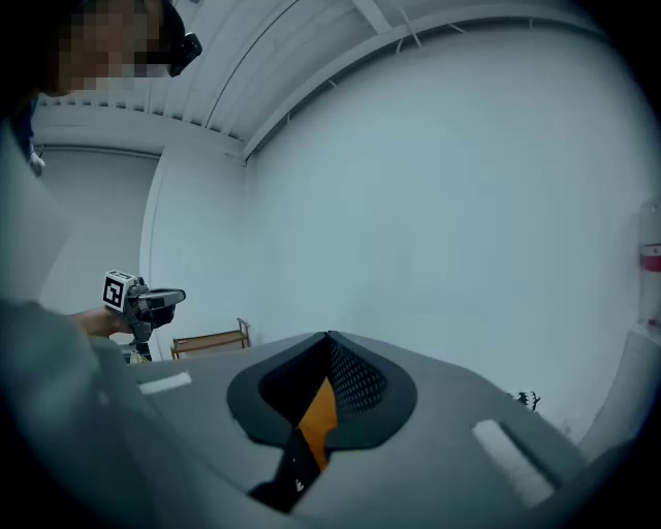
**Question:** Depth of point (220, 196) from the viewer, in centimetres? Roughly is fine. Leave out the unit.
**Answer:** 144

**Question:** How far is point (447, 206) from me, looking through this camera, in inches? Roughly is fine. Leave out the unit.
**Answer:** 21

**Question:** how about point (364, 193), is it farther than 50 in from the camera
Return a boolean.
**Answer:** False

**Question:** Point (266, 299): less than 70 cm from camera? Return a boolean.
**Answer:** False

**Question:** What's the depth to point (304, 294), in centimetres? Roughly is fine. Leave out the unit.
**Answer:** 104

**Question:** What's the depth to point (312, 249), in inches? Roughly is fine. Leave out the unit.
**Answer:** 39

